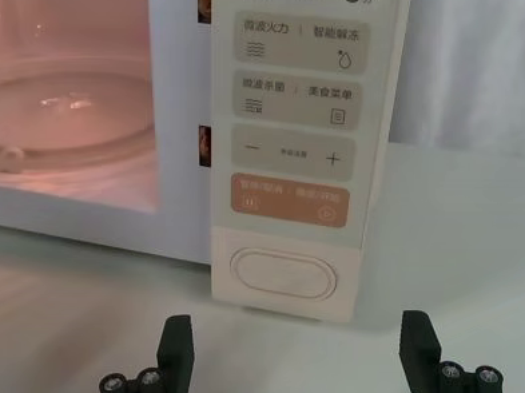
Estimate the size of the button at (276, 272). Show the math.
Physical span ≈ 5.7 cm
Edge pixels: (231, 264), (335, 283)
Span in the image = √((335 - 231)² + (283 - 264)²) = 106 px
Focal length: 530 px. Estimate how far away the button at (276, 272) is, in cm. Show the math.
Depth = focal length · physical span / span in the image = 530 · 5.7 / 106 = 28.5 cm
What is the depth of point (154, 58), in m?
0.262
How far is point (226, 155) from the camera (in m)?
0.257
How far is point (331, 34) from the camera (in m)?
0.220
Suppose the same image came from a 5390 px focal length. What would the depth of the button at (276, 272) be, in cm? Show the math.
Depth = focal length · physical span / span in the image = 5390 · 5.7 / 106 = 289.8 cm
